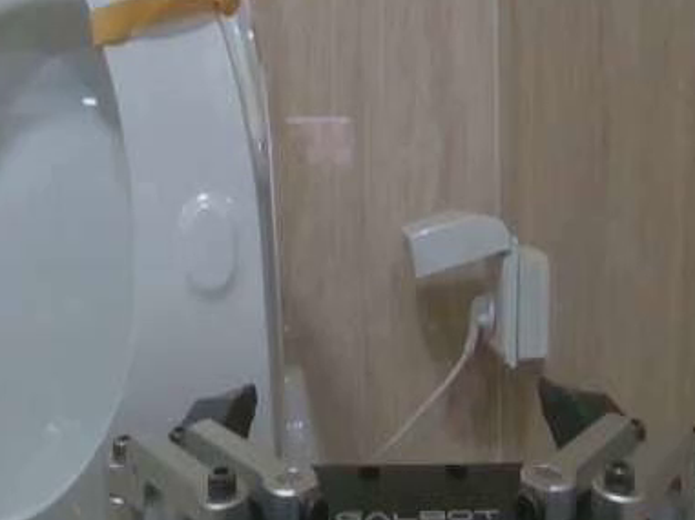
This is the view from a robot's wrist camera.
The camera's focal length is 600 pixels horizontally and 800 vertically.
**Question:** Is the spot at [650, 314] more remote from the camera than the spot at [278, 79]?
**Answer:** no

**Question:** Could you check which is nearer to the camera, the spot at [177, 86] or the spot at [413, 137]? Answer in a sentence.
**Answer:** Looking at the spot at [177, 86] and the spot at [413, 137], what sits nearer the lens is the spot at [177, 86].

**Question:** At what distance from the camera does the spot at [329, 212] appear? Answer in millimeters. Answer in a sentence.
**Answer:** The distance between the lens and the spot at [329, 212] is 756 mm.

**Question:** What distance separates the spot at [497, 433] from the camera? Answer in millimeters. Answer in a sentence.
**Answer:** Along the camera's viewing axis, the spot at [497, 433] is 764 mm out.

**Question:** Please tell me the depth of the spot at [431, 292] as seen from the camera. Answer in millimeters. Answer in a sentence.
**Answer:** As far as I can tell, the spot at [431, 292] is 764 mm from the camera.

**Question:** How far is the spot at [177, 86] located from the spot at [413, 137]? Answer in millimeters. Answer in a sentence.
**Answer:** The distance of the spot at [177, 86] from the spot at [413, 137] is about 433 mm.

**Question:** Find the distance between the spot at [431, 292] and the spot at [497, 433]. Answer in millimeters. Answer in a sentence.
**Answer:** A string stretched from the spot at [431, 292] to the spot at [497, 433] would measure 160 mm.

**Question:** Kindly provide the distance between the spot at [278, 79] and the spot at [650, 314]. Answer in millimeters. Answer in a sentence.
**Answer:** The straight-line distance between the spot at [278, 79] and the spot at [650, 314] is 475 mm.

